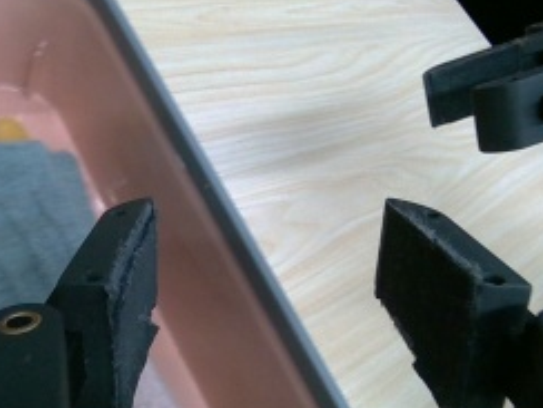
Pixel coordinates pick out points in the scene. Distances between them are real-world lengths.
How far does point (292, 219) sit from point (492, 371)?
0.249 m

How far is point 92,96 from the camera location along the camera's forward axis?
0.233m

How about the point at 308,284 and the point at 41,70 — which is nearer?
the point at 41,70

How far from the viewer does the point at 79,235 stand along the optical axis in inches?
6.99

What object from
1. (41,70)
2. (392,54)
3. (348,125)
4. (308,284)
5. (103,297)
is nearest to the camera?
(103,297)

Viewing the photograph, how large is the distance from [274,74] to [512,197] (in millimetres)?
259

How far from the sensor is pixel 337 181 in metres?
0.362

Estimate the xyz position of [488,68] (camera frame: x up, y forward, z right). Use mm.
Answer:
(55, 204, 87)

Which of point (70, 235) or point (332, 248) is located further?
point (332, 248)

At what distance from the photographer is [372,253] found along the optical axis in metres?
0.346

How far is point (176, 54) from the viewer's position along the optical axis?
0.340m

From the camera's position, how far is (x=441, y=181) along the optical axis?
0.429 m

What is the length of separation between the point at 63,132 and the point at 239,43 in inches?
6.77

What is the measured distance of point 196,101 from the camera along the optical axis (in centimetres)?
32.9

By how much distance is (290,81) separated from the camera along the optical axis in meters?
0.389

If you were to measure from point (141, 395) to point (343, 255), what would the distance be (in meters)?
0.165

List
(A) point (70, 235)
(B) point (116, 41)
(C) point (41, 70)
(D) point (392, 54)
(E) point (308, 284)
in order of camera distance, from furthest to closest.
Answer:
1. (D) point (392, 54)
2. (E) point (308, 284)
3. (C) point (41, 70)
4. (B) point (116, 41)
5. (A) point (70, 235)

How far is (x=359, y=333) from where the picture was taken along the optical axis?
1.013 ft

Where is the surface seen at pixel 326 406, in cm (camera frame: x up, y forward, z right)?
(-7.2, 17.4, 1.9)

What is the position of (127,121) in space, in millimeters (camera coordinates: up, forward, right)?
(38, 217, -66)

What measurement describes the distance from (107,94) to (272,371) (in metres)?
0.144

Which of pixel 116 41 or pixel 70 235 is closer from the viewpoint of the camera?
pixel 70 235
